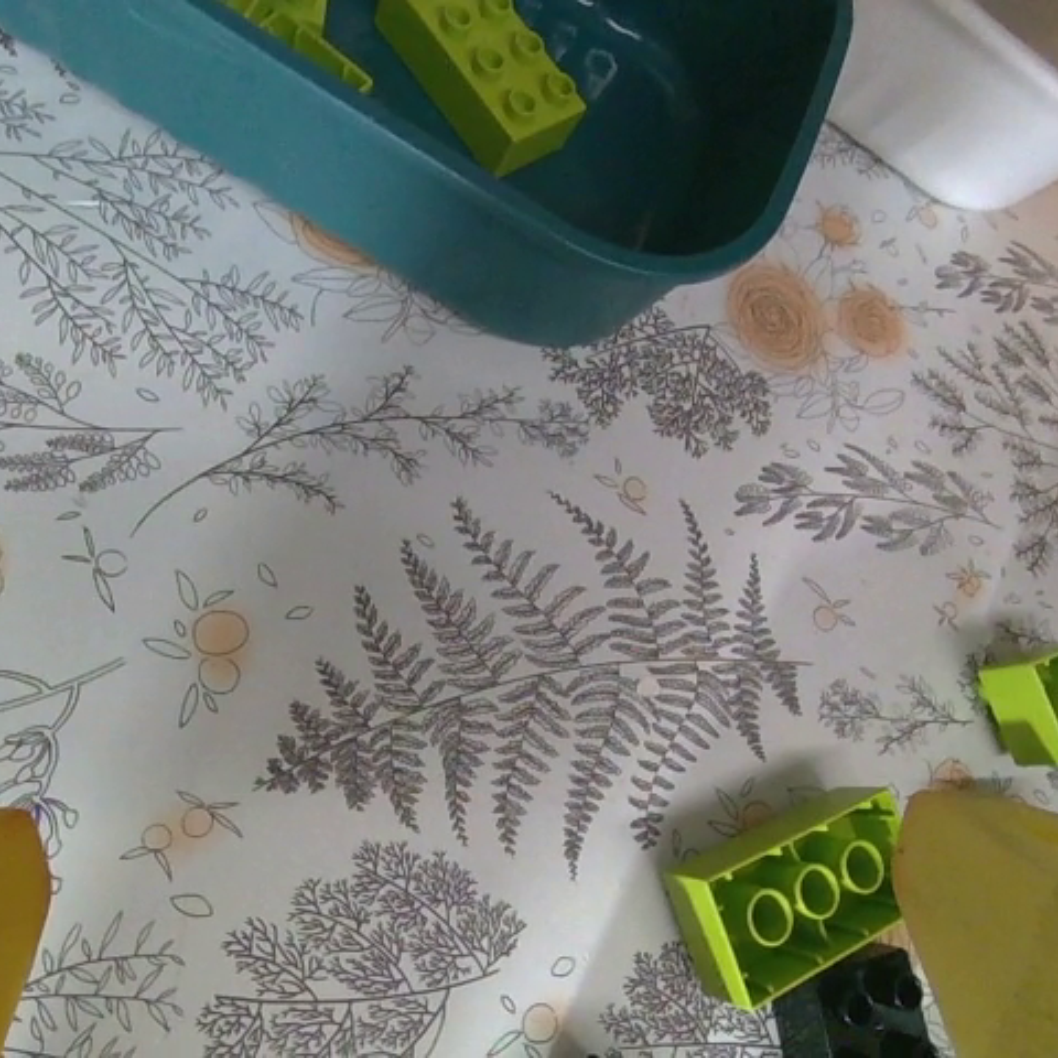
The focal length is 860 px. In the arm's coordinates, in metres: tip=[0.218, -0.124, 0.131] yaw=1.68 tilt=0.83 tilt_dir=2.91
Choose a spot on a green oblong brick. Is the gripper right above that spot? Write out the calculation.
Green oblong brick: at (796, 893)
Going straight down, the gripper lands at: (293, 830)
Offset right in the picture ~ 0.122 m
Offset up in the picture ~ -0.017 m
Picture right, in the arm's axes = (cos(yaw), sin(yaw)) = (cos(1.68), sin(1.68)) = (-0.109, 0.994)
Picture up, in the arm's axes = (-sin(yaw), cos(yaw)) = (-0.994, -0.109)
Move = offset right * picture right + offset up * picture up = 0.122 * (-0.109, 0.994) + (-0.017) * (-0.994, -0.109) = (0.004, 0.123) m
Target = tip + move = (0.218, -0.124) + (0.004, 0.123) = (0.222, -0.001) m
Length of the move = sqrt(0.004**2 + 0.123**2) = 0.123 m
Lined up (within 0.02 m)? 0.123 >= 0.02, so no
